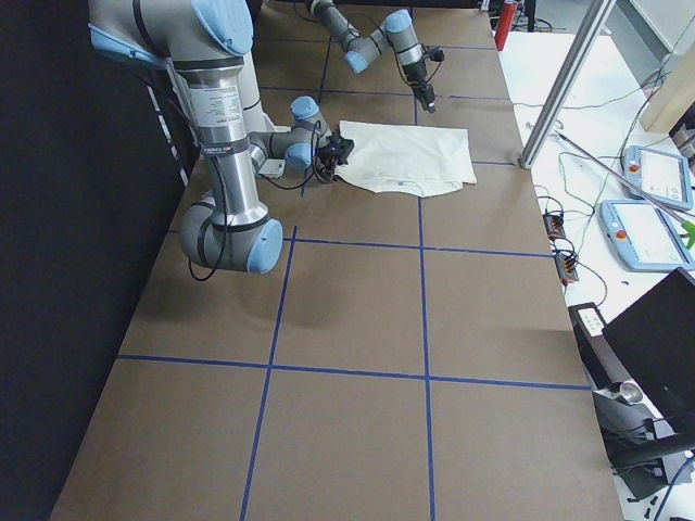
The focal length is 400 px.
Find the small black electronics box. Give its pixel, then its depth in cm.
(553, 223), 138.0 cm
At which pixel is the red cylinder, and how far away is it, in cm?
(508, 16), 196.0 cm
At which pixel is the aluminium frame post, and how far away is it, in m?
(563, 89), 1.174 m
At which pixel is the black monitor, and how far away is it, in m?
(653, 340), 0.874 m
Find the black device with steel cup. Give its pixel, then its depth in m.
(636, 439), 0.979 m
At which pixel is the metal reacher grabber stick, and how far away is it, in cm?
(691, 216), 144.7 cm
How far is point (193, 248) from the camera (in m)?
0.827
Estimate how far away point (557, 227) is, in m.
1.377
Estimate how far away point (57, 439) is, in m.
0.905
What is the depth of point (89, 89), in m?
0.908
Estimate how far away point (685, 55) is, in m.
1.524
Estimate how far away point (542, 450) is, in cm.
91.0
